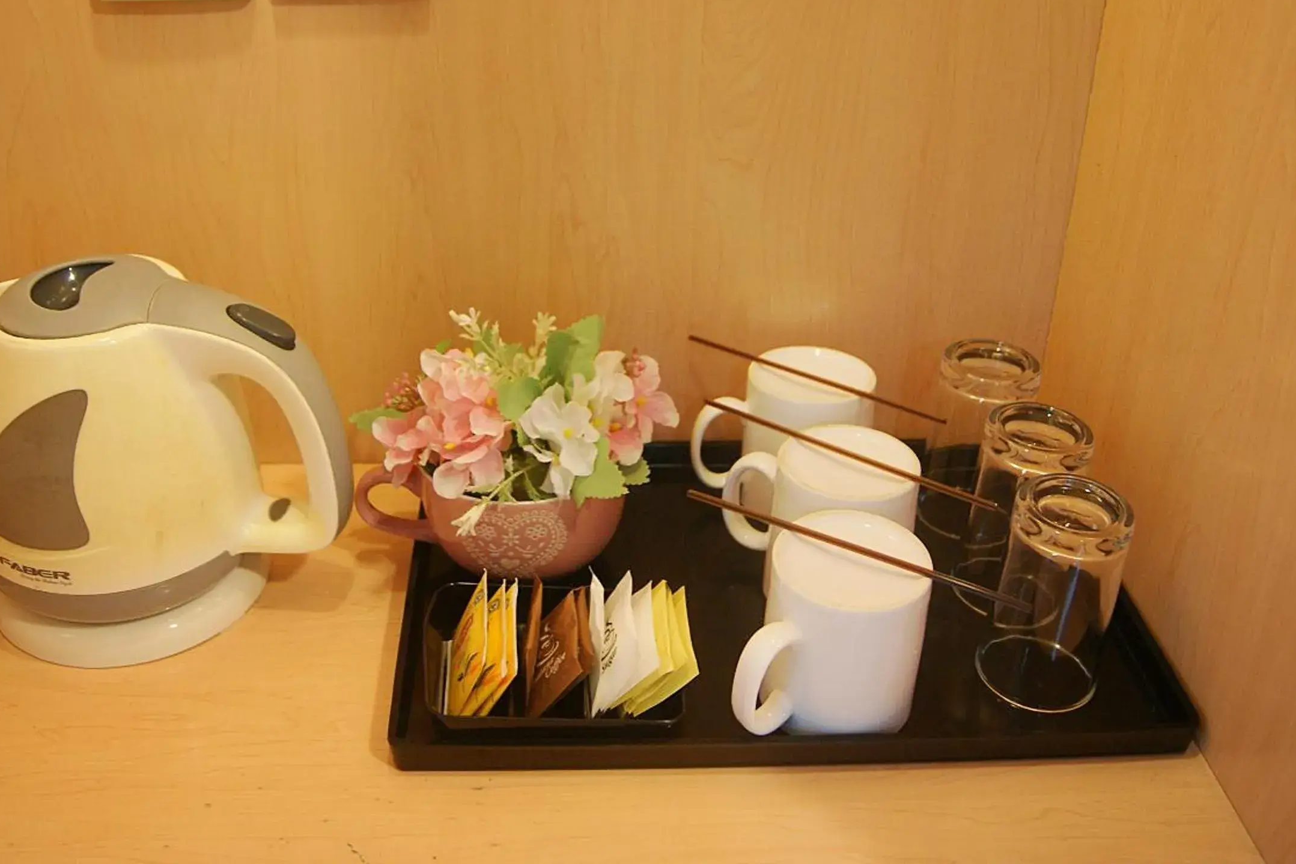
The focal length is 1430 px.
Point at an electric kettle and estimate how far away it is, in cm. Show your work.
Pixel: (130, 456)
Edge pixels: (75, 261), (186, 647)
Apparent span = √((186 - 75)² + (647 - 261)²) = 402 px
True span ≈ 18.7 cm
Distance = focal length · true span / apparent span = 1430 · 18.7 / 402 = 66.5 cm
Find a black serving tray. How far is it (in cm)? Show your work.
Pixel: (722, 637)
Edge pixels: (402, 643), (1188, 699)
Apparent span = √((1188 - 402)² + (699 - 643)²) = 788 px
True span ≈ 36.6 cm
Distance = focal length · true span / apparent span = 1430 · 36.6 / 788 = 66.4 cm
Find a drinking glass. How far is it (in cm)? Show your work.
Pixel: (1056, 593)
Edge pixels: (1030, 709), (1084, 477)
Apparent span = √((1084 - 1030)² + (709 - 477)²) = 238 px
True span ≈ 11.3 cm
Distance = focal length · true span / apparent span = 1430 · 11.3 / 238 = 67.9 cm
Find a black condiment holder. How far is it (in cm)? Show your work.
Pixel: (518, 692)
Edge pixels: (425, 633), (668, 730)
Apparent span = √((668 - 425)² + (730 - 633)²) = 262 px
True span ≈ 11.9 cm
Distance = focal length · true span / apparent span = 1430 · 11.9 / 262 = 65.0 cm
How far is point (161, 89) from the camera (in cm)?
74.6
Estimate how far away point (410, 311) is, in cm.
80.2
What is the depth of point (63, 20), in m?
0.730
